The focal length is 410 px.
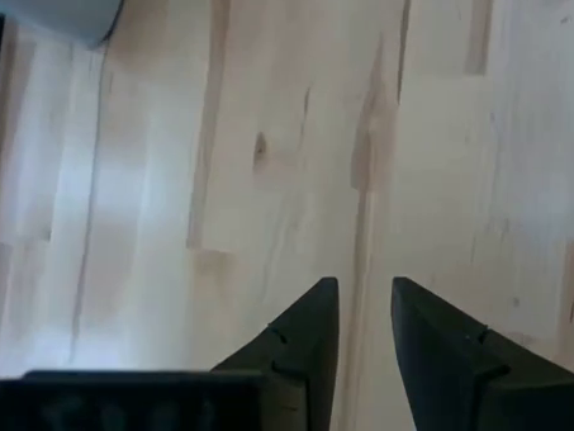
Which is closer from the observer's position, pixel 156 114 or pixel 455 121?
pixel 455 121

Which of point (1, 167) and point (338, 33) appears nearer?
point (338, 33)

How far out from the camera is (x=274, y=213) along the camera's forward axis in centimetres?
25.5

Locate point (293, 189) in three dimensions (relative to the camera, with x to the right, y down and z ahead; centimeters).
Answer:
(0.4, -1.6, 25.0)

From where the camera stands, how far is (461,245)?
0.671 ft

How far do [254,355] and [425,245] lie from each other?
0.168 m

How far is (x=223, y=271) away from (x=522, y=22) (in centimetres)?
22.1

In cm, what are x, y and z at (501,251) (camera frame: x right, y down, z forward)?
(10.7, 1.8, 19.6)

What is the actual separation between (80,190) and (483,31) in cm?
30.0

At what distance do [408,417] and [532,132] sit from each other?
0.160 metres

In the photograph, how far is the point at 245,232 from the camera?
0.862ft

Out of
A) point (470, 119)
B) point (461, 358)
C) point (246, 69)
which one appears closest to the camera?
point (461, 358)

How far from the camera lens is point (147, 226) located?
0.979 feet

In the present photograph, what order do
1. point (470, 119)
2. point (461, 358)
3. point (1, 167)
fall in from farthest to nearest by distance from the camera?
point (1, 167)
point (470, 119)
point (461, 358)

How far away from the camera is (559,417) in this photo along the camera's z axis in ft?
0.126

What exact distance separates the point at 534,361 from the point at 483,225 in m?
0.156

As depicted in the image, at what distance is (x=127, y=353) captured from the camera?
0.296 m

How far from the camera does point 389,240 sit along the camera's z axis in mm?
222

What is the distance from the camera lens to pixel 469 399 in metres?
0.058

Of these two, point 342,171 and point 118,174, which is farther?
point 118,174

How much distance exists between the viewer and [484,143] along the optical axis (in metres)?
0.204

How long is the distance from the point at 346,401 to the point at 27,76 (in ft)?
1.215

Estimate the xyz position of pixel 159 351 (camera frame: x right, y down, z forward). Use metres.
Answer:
(-0.086, 0.092, 0.284)
